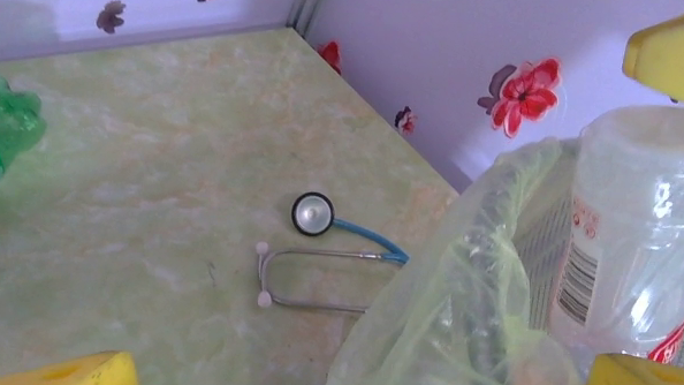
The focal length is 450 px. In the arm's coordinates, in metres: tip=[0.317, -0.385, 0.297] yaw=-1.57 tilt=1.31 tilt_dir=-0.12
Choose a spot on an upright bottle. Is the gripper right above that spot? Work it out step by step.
Upright bottle: at (632, 254)
Spot straight below the gripper: below the image
Gap right in the image ≈ 0.114 m
Gap up in the image ≈ 0.064 m
Image right, in the arm's axes = (cos(yaw), sin(yaw)) = (cos(-1.57), sin(-1.57)) = (0.001, -1.000)
Image up, in the arm's axes = (-sin(yaw), cos(yaw)) = (1.000, 0.001)
Move = gap right * image right + gap up * image up = 0.114 * (0.001, -1.000) + 0.064 * (1.000, 0.001) = (0.064, -0.114) m
New position = tip + move = (0.317, -0.385) + (0.064, -0.114) = (0.381, -0.499) m
Distance to move = sqrt(0.064^2 + (-0.114)^2) = 0.131 m
Lined up (within 0.02 m)? 0.131 >= 0.02, so no
